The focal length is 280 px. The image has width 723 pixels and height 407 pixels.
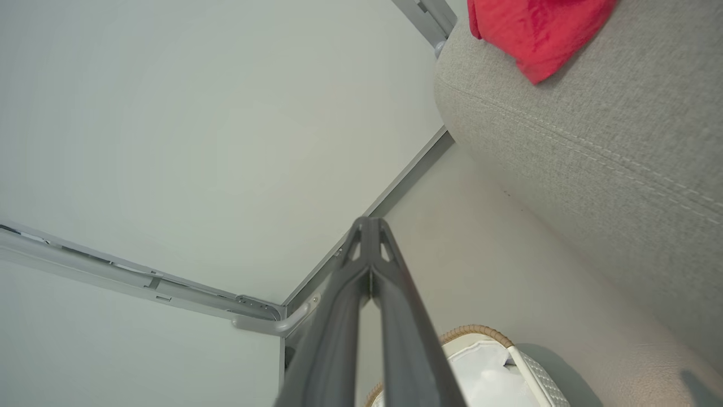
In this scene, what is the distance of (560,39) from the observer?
0.626 ft

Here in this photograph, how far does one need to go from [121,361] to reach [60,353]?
11.1 cm

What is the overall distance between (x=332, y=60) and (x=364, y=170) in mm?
284

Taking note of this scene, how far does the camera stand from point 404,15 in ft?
1.907

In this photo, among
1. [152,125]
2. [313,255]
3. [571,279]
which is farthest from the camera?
[313,255]

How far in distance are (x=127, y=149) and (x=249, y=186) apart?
0.274 metres

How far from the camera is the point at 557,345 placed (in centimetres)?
40.4

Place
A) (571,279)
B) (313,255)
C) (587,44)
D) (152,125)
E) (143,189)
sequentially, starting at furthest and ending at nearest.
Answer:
(313,255) > (143,189) > (152,125) > (571,279) > (587,44)

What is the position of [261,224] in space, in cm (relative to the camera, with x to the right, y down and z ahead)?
(-28.7, 6.4, 79.9)

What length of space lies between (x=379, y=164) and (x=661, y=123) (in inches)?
24.90

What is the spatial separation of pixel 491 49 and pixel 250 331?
91.1 centimetres

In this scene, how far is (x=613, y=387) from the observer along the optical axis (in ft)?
1.099

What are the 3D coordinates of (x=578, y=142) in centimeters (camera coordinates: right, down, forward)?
(15.2, -4.1, 19.0)

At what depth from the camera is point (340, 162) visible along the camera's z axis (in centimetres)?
73.9

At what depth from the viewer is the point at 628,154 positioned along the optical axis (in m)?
0.160

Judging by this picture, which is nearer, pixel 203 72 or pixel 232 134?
pixel 203 72

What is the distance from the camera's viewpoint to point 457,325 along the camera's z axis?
0.544m

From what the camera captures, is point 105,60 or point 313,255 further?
point 313,255

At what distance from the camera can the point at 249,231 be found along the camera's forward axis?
2.648 feet

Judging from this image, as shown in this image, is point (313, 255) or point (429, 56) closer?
point (429, 56)

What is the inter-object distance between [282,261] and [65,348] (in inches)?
20.32

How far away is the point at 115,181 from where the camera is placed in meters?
0.643

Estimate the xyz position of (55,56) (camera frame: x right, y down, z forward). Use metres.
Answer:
(-0.576, -0.274, 0.486)
